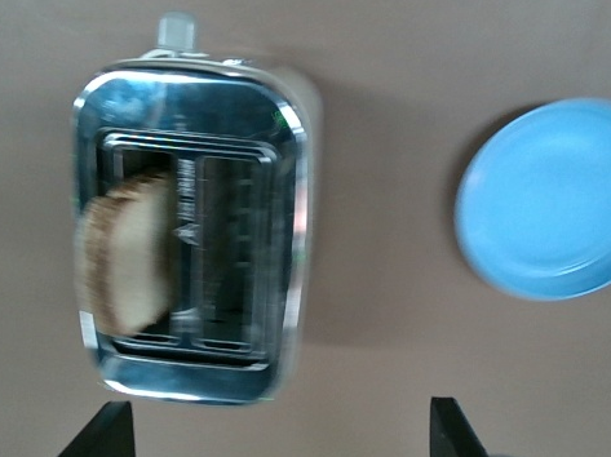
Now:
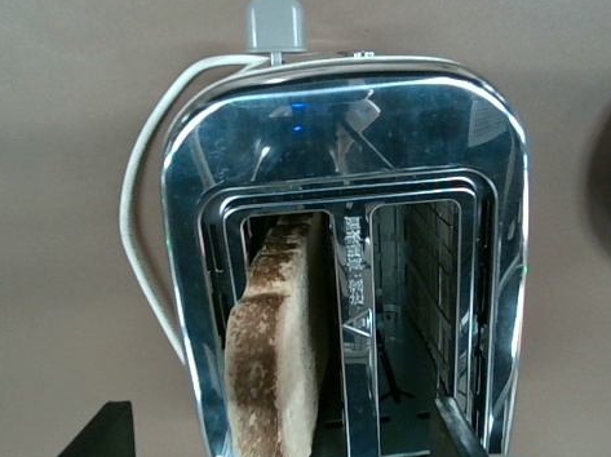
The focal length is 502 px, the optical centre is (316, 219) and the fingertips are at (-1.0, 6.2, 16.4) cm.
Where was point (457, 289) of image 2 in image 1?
[257, 222]
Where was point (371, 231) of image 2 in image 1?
[202, 174]
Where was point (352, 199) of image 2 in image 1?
[188, 149]
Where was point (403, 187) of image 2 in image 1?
[222, 147]
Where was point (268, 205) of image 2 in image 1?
[138, 144]
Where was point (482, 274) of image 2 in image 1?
[269, 214]
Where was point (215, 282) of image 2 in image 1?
[101, 188]
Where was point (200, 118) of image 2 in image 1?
[100, 80]
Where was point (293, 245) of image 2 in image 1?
[159, 177]
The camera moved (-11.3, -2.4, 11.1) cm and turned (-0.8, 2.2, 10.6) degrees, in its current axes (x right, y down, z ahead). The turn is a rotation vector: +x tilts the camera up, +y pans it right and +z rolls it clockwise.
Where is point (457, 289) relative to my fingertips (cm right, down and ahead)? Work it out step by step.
Match in image 1: (257, 222)
Lens distortion: small
With the camera's turn undone = (257, 222) rotated by (0.8, -2.2, -10.6) degrees = (238, 228)
Shift in x = 238 − 457 = -219 px
Pixels from centre = 238 − 316 = -78 px
Depth = (focal length × move right − pixels from centre × move ahead) ÷ shift = (502 × (-11.3) − (-78) × 11.1) ÷ (-219) = (-5672.6 − (-865.8)) ÷ (-219) = -4806.8 ÷ (-219) = 21.9 cm
Right of the camera = (x − centre x) × depth ÷ focal length = (457 − 316) × 21.9 ÷ 502 = 6.2 cm
Down from the camera = (y − centre y) × depth ÷ focal length = (289 − 219) × 21.9 ÷ 502 = 3.1 cm
Offset = (right, down, depth) − fingertips = (6.2, 3.1, 21.9) − (-1.0, 6.2, 16.4) = (7.2, -3.1, 5.5) cm
Would the fingertips close on that exact spot? no
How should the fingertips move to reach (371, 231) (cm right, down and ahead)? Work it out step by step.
Match in image 1: (202, 174)
Lens distortion: small
With the camera's turn undone = (202, 174) rotated by (0.8, -2.2, -10.6) degrees = (174, 190)
Shift in x = 174 − 371 = -197 px
Pixels from centre = 174 − 316 = -142 px
Depth = (focal length × move right − pixels from centre × move ahead) ÷ shift = (502 × (-11.3) − (-142) × 11.1) ÷ (-197) = (-5672.6 − (-1576.2)) ÷ (-197) = -4096.4 ÷ (-197) = 20.8 cm
Right of the camera = (x − centre x) × depth ÷ focal length = (371 − 316) × 20.8 ÷ 502 = 2.3 cm
Down from the camera = (y − centre y) × depth ÷ focal length = (231 − 219) × 20.8 ÷ 502 = 0.5 cm
Offset = (right, down, depth) − fingertips = (2.3, 0.5, 20.8) − (-1.0, 6.2, 16.4) = (3.3, -5.7, 4.4) cm
Would the fingertips close on that exact spot? no
